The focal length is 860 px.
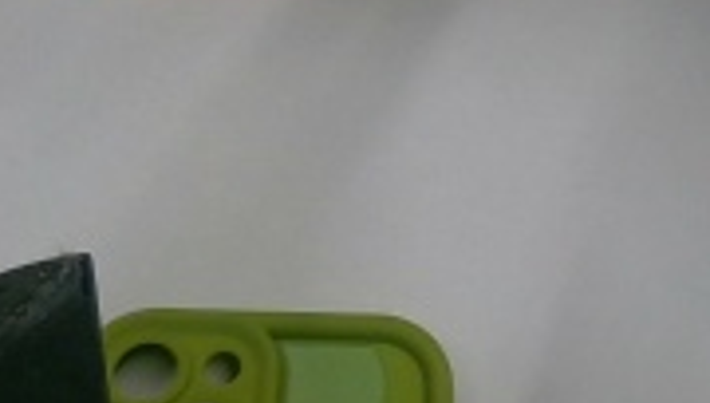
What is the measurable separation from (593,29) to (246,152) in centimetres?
11.0

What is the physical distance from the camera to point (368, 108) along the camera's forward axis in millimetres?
233

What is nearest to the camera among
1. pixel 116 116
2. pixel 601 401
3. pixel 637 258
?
pixel 601 401

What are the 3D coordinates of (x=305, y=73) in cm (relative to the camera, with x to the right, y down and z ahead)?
(-1.3, -3.5, 24.1)

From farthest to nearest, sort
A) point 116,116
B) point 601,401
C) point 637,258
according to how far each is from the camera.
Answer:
point 116,116, point 637,258, point 601,401

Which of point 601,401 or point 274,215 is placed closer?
point 601,401

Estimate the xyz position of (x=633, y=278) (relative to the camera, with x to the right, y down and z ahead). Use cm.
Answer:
(6.7, 1.8, 19.9)

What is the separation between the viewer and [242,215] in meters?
0.211

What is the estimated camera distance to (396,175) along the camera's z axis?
0.717 ft

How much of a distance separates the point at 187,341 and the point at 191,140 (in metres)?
0.066

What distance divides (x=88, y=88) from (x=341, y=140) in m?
0.069

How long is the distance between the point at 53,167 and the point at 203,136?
0.121ft

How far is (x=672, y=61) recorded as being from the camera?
0.244 m

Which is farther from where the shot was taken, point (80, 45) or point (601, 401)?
point (80, 45)

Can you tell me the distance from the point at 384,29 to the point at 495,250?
81mm

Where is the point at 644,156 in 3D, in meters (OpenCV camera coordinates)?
(0.078, -0.012, 0.222)

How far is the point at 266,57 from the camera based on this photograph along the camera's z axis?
0.802ft

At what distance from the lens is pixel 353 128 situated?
22.8 centimetres

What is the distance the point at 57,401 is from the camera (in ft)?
0.264

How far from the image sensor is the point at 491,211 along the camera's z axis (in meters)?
0.212

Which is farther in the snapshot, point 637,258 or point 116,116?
point 116,116

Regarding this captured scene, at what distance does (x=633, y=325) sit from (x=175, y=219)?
11.1 centimetres

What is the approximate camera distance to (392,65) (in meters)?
0.242
